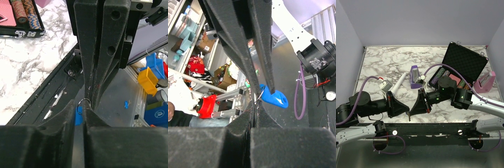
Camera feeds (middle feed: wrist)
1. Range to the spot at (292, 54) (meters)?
0.601
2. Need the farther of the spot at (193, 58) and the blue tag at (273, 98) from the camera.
spot at (193, 58)
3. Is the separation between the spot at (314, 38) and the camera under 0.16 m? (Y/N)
N.
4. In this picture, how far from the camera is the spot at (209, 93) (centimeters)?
222.5
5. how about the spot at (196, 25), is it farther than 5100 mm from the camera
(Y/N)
N.
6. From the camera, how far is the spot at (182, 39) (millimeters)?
2078
